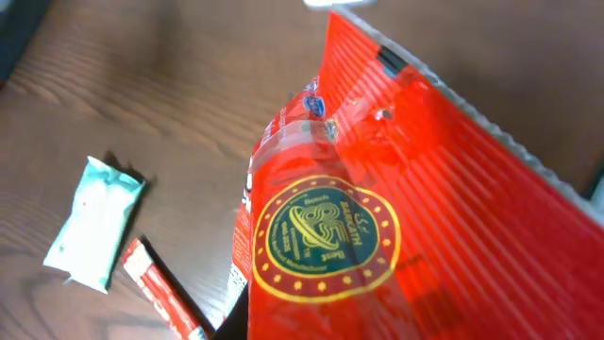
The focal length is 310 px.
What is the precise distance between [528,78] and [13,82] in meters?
0.637

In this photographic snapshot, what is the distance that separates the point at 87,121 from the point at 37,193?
0.108 metres

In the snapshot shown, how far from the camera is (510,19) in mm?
306

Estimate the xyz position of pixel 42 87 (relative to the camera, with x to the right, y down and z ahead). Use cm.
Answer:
(-35.0, -11.1, 41.4)

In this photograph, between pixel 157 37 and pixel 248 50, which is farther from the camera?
pixel 157 37

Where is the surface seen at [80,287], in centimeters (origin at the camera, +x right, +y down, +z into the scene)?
(-24.6, 13.4, 34.2)

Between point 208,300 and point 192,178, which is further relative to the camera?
point 192,178

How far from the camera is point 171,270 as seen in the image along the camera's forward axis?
0.324 m

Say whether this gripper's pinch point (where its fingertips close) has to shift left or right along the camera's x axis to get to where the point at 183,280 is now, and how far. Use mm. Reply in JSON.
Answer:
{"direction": "left", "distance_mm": 121}

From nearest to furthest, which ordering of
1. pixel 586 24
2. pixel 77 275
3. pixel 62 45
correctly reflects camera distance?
pixel 586 24 < pixel 77 275 < pixel 62 45

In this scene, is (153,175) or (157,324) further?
(153,175)

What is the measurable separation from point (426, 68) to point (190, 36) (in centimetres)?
28.2

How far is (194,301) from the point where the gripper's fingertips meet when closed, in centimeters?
26.2

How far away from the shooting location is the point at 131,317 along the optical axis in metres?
0.322

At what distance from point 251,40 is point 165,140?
155mm

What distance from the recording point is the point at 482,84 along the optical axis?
0.980ft

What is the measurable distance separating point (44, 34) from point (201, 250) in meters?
0.397

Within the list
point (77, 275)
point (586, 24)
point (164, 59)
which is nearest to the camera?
point (586, 24)

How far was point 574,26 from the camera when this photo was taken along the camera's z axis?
0.956 ft

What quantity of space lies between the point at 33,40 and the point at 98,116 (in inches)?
7.13

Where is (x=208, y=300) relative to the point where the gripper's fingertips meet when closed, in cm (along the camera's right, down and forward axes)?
(-9.2, 9.9, 21.5)

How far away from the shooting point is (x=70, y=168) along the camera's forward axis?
1.239ft

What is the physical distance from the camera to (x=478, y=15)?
313 mm

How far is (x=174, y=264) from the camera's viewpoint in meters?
0.324

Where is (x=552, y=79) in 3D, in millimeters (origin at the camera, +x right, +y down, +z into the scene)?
(239, -84, 286)

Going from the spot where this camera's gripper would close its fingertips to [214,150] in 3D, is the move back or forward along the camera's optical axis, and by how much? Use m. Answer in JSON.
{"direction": "forward", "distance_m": 0.247}

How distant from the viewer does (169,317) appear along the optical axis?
0.307 metres
